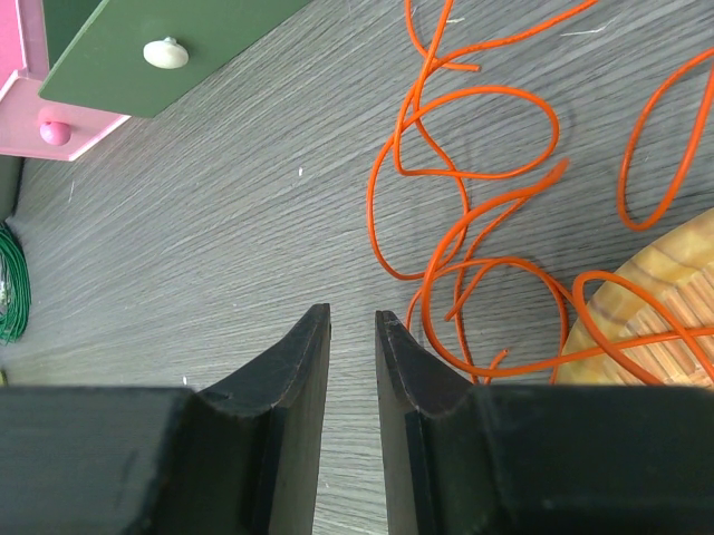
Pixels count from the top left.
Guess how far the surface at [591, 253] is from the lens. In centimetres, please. Around 13.7 cm.
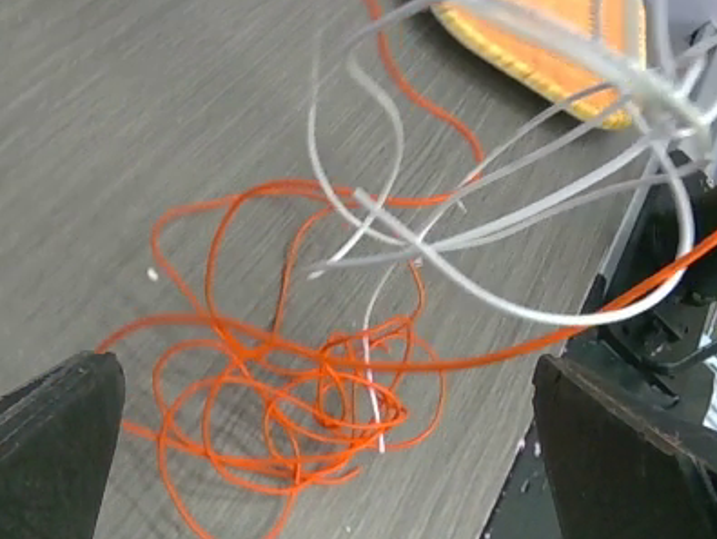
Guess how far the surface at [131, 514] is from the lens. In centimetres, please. Around 25.7 cm.
